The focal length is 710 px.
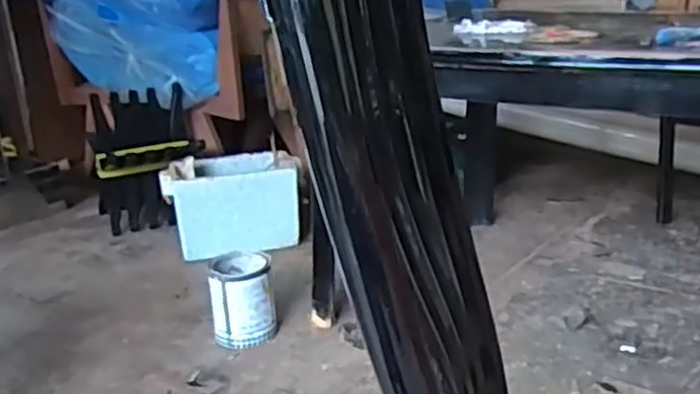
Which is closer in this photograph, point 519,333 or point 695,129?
point 519,333

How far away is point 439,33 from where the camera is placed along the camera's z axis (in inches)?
75.65

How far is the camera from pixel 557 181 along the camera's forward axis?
8.970 ft

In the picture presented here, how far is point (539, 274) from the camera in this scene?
204.5 centimetres

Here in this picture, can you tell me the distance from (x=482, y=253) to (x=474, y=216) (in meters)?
0.212

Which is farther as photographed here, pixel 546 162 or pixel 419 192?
pixel 546 162

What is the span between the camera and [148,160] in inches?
98.06

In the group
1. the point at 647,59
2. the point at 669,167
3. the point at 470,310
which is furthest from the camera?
the point at 669,167

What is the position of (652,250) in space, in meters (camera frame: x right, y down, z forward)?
(0.935, 0.164, 2.145)

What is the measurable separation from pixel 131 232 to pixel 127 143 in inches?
13.36

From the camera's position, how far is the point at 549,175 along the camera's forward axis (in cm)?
276.0

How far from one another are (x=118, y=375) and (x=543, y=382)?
997mm

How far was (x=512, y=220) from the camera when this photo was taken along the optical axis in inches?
95.97

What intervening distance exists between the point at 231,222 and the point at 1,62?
1.123 m

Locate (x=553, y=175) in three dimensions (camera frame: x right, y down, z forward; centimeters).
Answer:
(80.2, -8.6, 276.0)

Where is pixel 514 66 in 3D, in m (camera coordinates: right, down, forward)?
(0.309, -0.244, 1.320)

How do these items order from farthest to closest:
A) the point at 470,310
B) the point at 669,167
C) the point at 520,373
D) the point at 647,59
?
the point at 669,167 > the point at 520,373 > the point at 647,59 > the point at 470,310

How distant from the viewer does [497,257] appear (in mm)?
2177

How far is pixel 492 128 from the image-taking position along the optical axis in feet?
7.738

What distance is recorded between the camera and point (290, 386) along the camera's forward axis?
1599 mm

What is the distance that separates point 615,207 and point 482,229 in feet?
1.856

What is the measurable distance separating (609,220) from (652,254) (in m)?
0.345

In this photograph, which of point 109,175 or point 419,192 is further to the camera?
point 109,175
